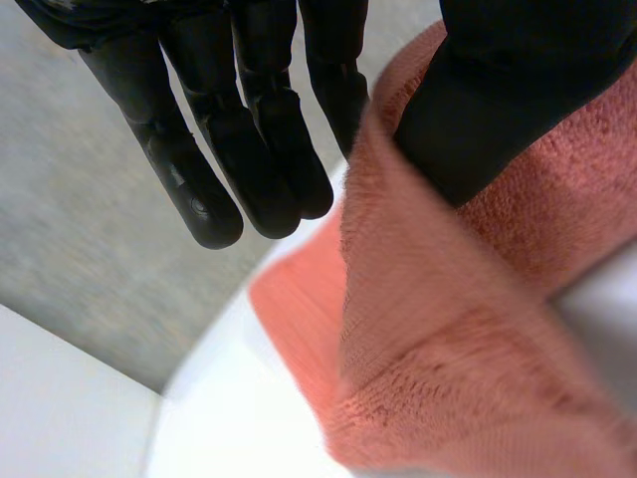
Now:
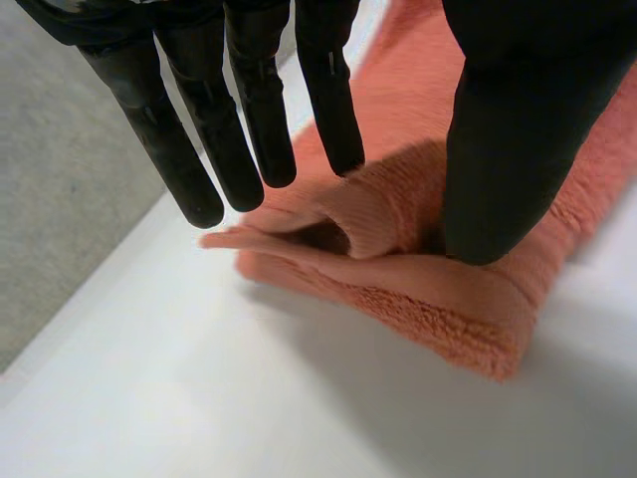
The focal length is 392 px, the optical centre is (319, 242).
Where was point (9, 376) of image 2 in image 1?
[203, 347]
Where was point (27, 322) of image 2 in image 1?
[213, 299]
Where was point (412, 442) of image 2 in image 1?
out of view
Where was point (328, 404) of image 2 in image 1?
out of view
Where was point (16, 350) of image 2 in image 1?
[205, 325]
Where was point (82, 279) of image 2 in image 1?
[258, 260]
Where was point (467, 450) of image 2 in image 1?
out of view
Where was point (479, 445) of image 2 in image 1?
out of view
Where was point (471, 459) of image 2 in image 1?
out of view
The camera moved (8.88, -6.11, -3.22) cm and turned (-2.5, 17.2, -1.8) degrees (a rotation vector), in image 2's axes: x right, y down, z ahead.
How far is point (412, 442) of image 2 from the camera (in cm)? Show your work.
Match in image 1: out of view, so can't triangulate
Depth by eye ~ 19.6 cm
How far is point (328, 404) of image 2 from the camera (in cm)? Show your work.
Match in image 1: out of view, so can't triangulate
Depth by eye ~ 22.9 cm
